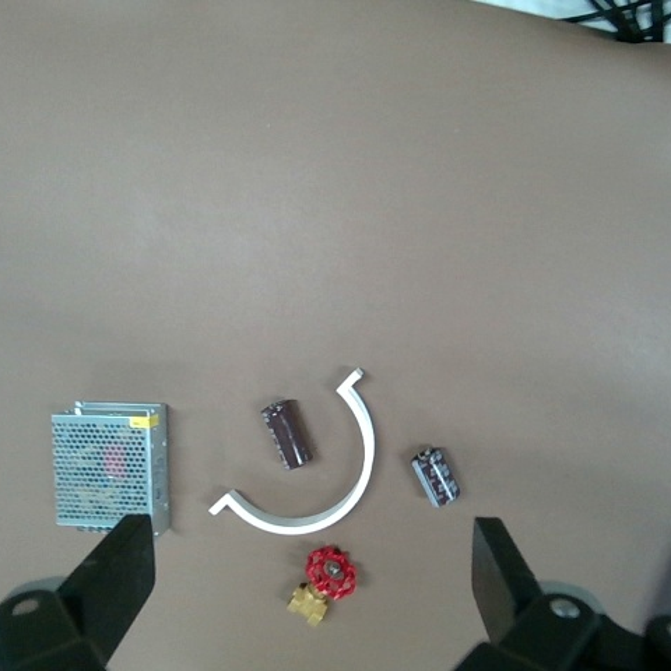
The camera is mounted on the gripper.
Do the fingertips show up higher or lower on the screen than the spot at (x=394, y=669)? higher
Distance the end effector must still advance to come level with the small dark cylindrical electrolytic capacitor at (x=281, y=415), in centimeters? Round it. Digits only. 34
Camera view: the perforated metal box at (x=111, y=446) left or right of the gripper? left
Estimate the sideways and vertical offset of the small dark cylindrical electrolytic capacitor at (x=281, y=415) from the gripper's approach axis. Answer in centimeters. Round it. 5 to the left, 4 down
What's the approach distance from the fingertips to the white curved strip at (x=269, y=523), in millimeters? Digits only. 341
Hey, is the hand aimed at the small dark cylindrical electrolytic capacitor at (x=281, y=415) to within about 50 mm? no
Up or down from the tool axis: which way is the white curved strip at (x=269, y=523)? down
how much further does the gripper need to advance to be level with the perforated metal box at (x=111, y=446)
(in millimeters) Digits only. 346
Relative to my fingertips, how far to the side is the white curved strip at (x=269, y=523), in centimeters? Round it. 6 to the left
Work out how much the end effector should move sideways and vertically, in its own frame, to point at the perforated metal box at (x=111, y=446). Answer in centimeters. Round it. 22 to the left, 7 down
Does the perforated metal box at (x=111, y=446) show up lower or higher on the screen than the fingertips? higher
